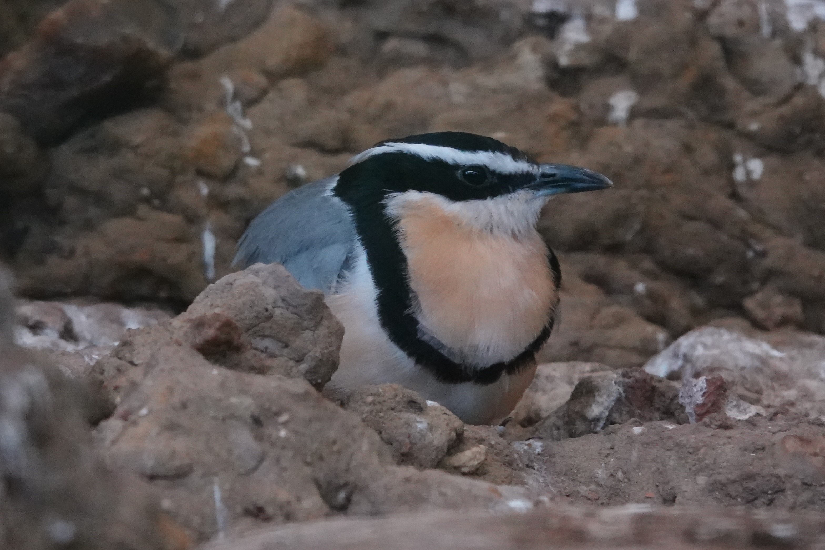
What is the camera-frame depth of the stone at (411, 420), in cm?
200.0
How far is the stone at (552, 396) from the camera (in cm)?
208.0
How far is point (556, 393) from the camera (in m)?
2.072
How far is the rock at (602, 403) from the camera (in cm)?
205.0
